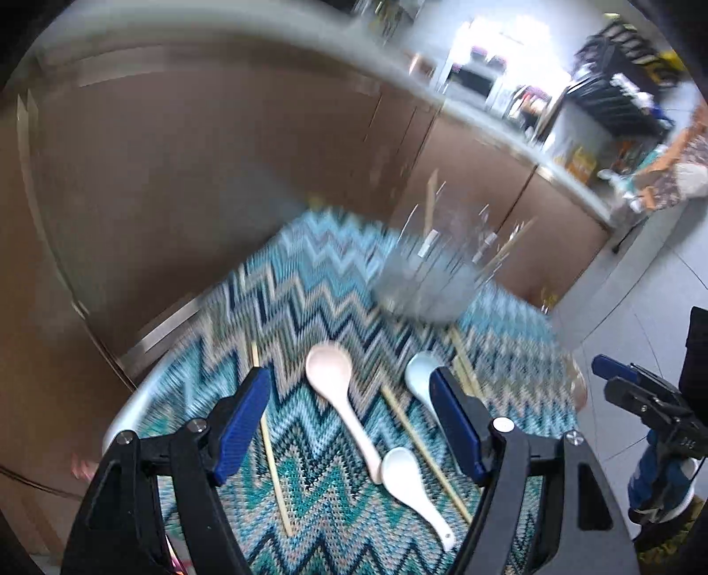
<question>Find the depth of the spot at x=387, y=343. Use centimetres.</question>
<answer>approx. 33.3 cm</answer>
<question>what depth is the spot at x=331, y=160 at
Use centimetres.</question>
<answer>approx. 43.9 cm</answer>
<question>Of the two, the spot at x=163, y=404 and the spot at x=379, y=210, which is closest to the camera?</question>
<answer>the spot at x=163, y=404</answer>
<question>For the spot at x=386, y=426 and the spot at x=322, y=181, which is farther from the camera?</question>
<answer>the spot at x=322, y=181</answer>
<question>distance camera the spot at x=284, y=158
Use centimetres.</question>
<answer>approx. 32.5 cm</answer>
<question>What's the straight distance from the spot at x=387, y=343 over to the spot at x=163, y=404, in centimetres?</question>
<answer>approx. 26.3 cm</answer>
